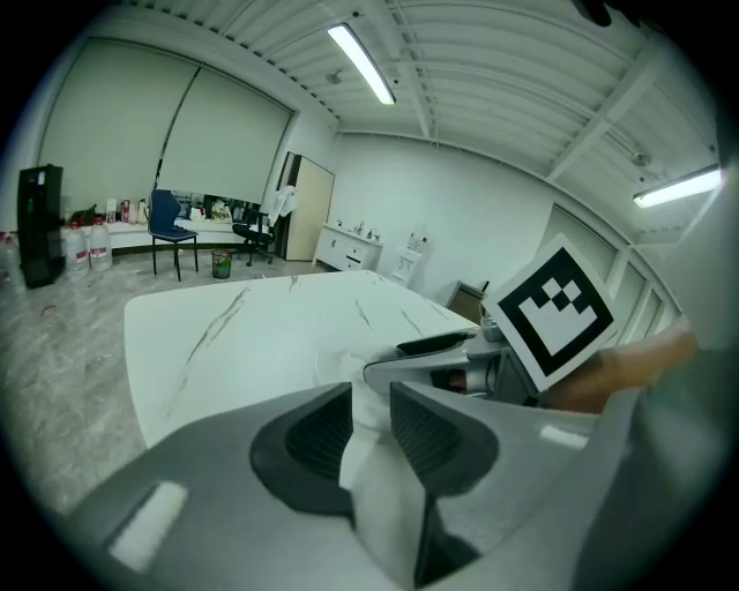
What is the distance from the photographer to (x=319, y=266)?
10.234 feet

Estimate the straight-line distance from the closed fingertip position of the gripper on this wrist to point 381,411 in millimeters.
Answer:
78

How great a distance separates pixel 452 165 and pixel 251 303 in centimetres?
317.7

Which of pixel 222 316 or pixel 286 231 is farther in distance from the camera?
pixel 286 231

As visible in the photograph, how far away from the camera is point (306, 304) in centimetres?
30.6

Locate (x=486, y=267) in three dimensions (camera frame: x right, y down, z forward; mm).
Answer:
(1695, -442, 2298)

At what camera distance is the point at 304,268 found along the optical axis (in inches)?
107.41

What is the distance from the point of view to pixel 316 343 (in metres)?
0.226

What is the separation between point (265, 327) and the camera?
0.213m

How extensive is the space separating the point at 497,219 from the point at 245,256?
147.12 inches

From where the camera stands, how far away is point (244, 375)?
5.50 inches

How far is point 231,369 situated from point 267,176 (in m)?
3.530

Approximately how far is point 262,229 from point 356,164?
6.953 feet

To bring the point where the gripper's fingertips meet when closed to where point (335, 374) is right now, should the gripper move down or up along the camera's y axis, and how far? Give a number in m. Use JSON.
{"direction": "down", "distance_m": 0.034}

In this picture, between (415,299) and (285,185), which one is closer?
(415,299)

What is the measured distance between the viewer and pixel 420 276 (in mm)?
2754

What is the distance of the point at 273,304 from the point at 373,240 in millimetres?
2643

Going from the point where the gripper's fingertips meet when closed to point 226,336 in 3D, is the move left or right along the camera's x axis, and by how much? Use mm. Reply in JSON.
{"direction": "left", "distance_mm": 180}

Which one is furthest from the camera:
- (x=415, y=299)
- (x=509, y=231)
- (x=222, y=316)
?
(x=509, y=231)

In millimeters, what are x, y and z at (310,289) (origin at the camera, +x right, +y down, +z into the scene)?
(-134, -17, 366)

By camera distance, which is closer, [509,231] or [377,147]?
[509,231]

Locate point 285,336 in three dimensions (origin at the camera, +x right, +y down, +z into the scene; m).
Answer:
(-0.114, 0.052, 0.215)

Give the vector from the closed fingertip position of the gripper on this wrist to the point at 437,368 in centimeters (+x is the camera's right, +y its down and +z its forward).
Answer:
(4.1, 0.1, 1.2)

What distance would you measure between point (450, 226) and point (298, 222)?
8.173 feet

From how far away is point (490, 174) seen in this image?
1.993 metres

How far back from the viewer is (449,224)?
2.413 meters

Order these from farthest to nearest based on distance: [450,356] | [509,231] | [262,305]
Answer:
[509,231], [262,305], [450,356]
